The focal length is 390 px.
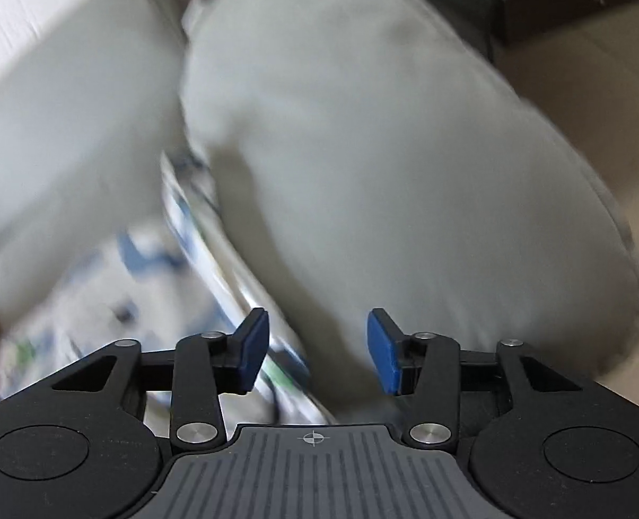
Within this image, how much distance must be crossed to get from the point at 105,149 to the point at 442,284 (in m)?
0.597

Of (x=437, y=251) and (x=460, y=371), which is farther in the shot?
(x=437, y=251)

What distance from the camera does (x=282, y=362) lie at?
0.215 m

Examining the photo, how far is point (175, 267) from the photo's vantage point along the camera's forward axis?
35.0cm

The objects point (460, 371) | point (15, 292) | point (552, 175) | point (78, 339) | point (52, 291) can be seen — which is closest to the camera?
point (460, 371)

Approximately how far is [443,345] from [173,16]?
0.646 meters

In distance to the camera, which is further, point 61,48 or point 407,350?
point 61,48

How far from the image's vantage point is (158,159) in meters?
0.472

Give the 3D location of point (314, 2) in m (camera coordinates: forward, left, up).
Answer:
(0.303, 0.005, 0.229)

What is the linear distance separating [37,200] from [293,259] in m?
0.707

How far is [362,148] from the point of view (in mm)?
230

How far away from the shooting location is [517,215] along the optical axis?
17.4cm

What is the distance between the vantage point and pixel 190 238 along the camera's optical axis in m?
0.294

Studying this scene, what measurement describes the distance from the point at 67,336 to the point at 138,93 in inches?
16.49

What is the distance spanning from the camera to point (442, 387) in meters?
0.072

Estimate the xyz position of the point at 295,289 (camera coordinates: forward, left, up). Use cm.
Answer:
(24.0, 1.5, -1.8)

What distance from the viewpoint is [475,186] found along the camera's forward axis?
186 mm

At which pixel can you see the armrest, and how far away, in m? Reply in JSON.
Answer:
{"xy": [379, 149], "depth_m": 0.222}
